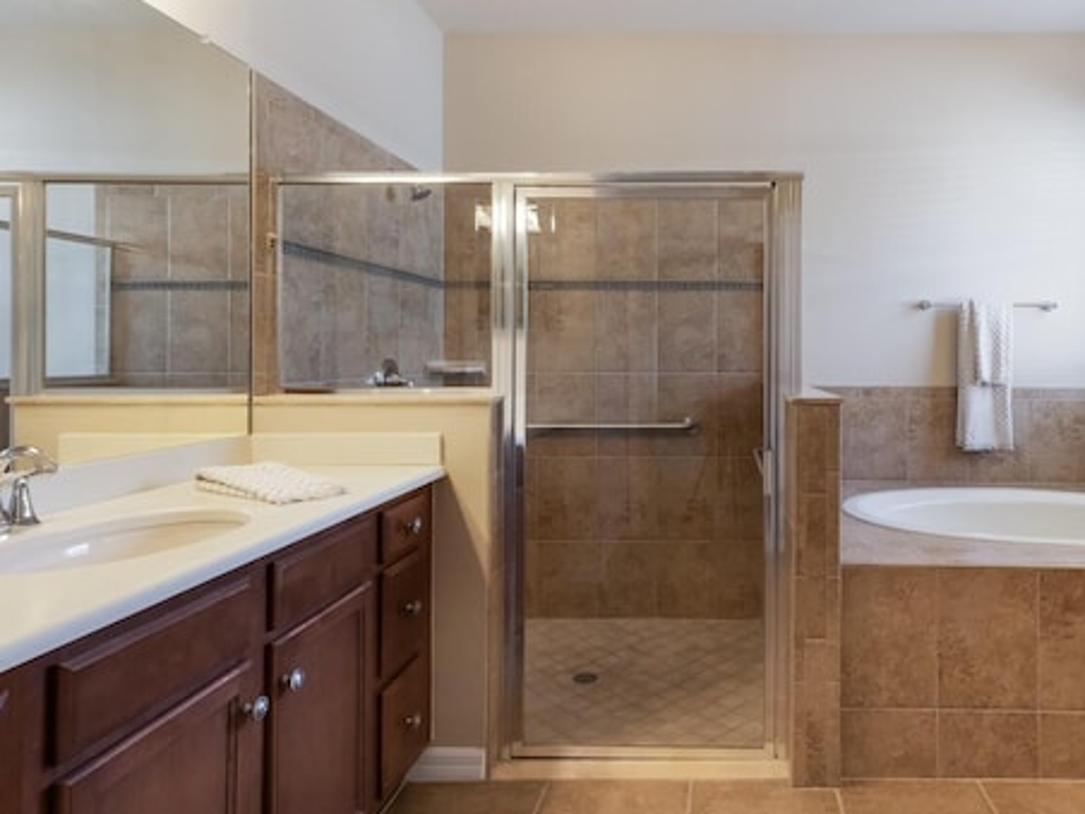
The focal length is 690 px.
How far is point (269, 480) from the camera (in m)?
1.520
